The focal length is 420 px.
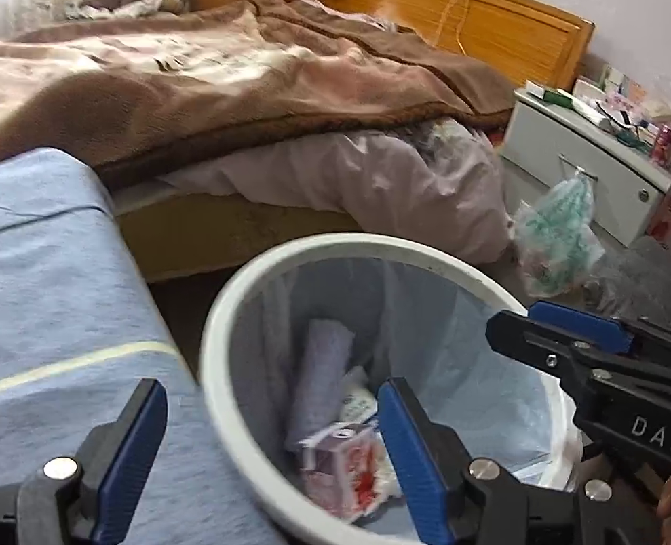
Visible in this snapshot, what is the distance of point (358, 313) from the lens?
1.131 feet

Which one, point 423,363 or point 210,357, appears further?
point 423,363

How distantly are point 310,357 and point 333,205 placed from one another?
1.371ft

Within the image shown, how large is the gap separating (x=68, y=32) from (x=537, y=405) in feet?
5.926

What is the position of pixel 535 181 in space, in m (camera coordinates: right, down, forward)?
(0.446, -0.197, 0.829)

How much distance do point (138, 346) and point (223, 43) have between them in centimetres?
131.4

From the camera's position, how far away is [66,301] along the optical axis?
8.29 inches

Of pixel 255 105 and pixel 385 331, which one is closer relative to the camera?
pixel 385 331

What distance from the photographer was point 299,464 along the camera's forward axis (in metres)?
0.286

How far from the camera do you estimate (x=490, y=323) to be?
17.4 centimetres

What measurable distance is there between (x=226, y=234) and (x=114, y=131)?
0.237 meters

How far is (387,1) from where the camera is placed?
1459 millimetres

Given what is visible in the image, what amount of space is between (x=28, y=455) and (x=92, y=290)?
11.4 cm

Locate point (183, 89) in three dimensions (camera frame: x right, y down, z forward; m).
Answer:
(-0.226, -0.286, 0.571)

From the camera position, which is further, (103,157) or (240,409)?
(103,157)

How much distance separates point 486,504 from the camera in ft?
0.226

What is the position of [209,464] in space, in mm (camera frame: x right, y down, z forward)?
(-54, 86, 165)

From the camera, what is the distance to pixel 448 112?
807 millimetres

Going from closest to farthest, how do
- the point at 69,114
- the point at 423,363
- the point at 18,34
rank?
1. the point at 423,363
2. the point at 69,114
3. the point at 18,34

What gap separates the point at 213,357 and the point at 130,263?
11.2cm

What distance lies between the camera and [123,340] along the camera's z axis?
7.94 inches

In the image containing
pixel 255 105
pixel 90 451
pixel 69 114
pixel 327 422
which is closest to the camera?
pixel 90 451

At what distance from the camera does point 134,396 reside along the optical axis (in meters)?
0.099
